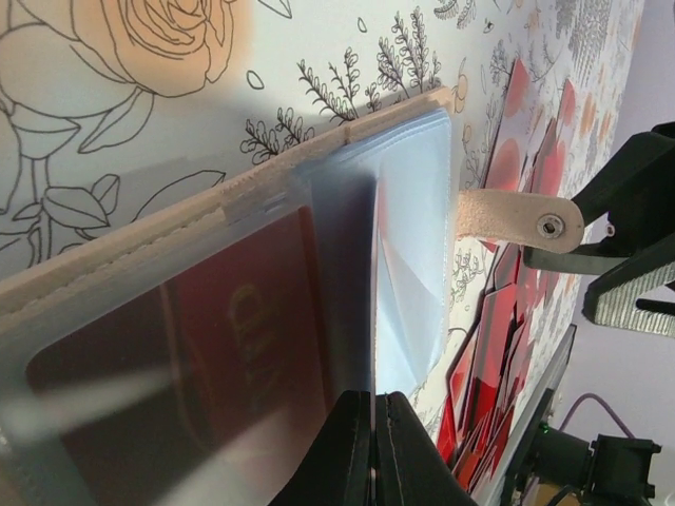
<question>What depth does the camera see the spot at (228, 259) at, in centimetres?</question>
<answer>approx. 7.9 centimetres</answer>
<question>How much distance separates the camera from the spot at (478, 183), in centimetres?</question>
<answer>approx. 20.1 centimetres</answer>
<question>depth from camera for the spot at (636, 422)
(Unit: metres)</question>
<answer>approx. 0.764 metres</answer>
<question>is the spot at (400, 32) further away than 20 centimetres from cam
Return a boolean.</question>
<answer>false</answer>
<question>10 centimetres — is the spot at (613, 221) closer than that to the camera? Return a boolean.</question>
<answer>false</answer>
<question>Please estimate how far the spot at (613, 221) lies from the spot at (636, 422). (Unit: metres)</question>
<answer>approx. 0.757 metres</answer>
